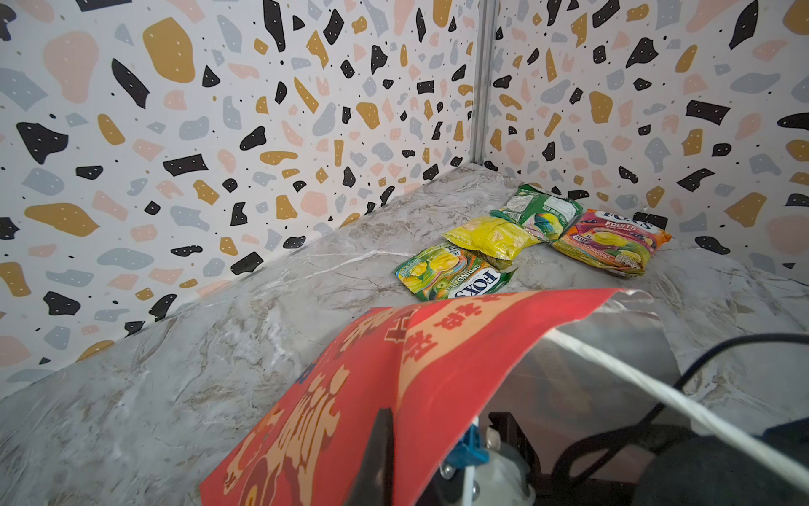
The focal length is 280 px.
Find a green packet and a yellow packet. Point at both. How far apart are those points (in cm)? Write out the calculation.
Green packet: pixel (448, 271), depth ≈ 45.8 cm
Yellow packet: pixel (493, 236), depth ≈ 47.9 cm
Offset in the image plane ≈ 9.7 cm
Depth offset = 47.9 - 45.8 = 2.1 cm
Straight-line distance = √(offset in the image plane² + depth offset²) = √(9.7² + 2.1²) = 9.9 cm
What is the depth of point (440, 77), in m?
0.647
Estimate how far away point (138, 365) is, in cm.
40.8
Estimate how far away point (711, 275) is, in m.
0.443
